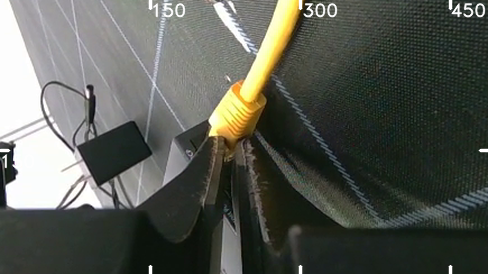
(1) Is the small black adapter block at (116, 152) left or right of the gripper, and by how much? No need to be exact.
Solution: Roughly 0.08 m left.
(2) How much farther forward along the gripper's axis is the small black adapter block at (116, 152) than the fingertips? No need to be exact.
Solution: Around 0.08 m forward.
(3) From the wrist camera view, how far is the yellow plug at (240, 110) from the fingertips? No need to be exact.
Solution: Looks like 0.02 m.
